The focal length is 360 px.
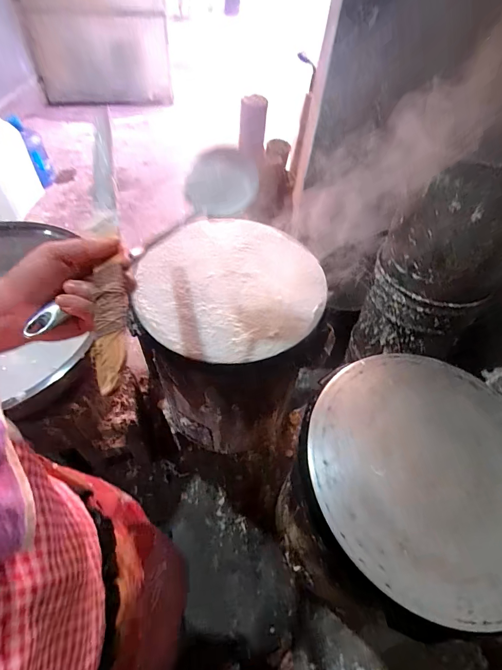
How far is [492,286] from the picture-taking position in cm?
84.6

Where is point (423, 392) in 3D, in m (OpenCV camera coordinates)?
(0.295, 0.098, 0.617)

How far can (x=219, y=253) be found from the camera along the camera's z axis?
31.31 inches

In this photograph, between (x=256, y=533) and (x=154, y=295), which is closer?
(x=154, y=295)

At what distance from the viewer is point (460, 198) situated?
2.477 feet

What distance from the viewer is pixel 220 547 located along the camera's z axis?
1.240 metres

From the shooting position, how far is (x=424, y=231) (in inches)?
32.69

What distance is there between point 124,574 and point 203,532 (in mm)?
971

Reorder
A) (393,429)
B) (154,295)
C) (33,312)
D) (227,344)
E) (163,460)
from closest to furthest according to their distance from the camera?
(33,312) → (393,429) → (227,344) → (154,295) → (163,460)

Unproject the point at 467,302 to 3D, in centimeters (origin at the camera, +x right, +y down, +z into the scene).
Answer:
(52.6, -7.9, 87.4)

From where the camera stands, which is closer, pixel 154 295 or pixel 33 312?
pixel 33 312

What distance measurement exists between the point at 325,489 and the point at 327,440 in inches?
2.79

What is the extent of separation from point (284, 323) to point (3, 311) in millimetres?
453

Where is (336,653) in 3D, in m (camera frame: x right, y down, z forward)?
(0.191, 0.713, 0.806)

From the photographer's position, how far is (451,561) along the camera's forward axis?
464 mm

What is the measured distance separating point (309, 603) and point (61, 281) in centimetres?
93.8

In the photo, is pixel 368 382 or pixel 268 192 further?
pixel 268 192

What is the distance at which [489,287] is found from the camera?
84.8 cm

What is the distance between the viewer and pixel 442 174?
29.65 inches

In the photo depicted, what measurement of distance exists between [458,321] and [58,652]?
1.007 meters

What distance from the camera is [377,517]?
49.1 centimetres

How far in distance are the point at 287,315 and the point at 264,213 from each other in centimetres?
27.1

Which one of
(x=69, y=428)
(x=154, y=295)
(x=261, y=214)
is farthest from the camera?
(x=69, y=428)
